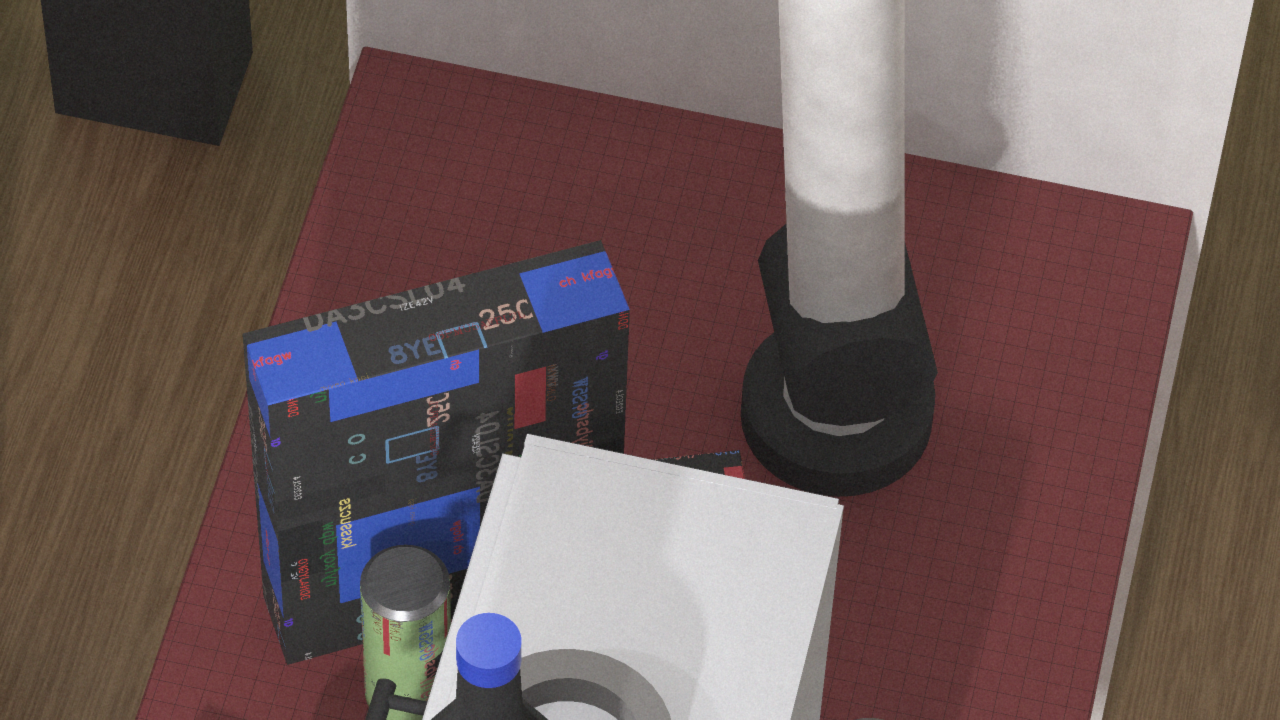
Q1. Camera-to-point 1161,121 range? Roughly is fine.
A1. It's about 3.0 m away.

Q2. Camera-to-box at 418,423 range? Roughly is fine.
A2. It's about 2.7 m away.

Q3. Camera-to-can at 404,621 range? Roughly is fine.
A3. It's about 2.7 m away.

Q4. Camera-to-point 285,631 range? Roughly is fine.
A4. It's about 2.8 m away.

